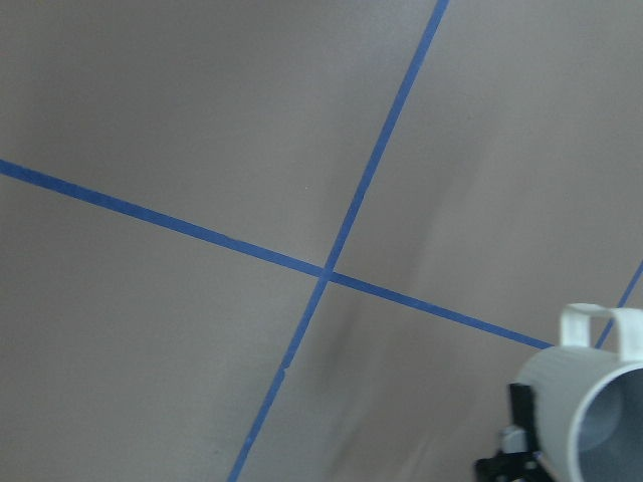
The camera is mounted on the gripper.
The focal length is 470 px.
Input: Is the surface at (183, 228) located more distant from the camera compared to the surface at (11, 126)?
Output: Yes.
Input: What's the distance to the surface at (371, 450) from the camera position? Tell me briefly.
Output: The depth is 51.8 cm.
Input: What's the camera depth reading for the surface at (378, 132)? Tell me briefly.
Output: About 41.2 cm from the camera.
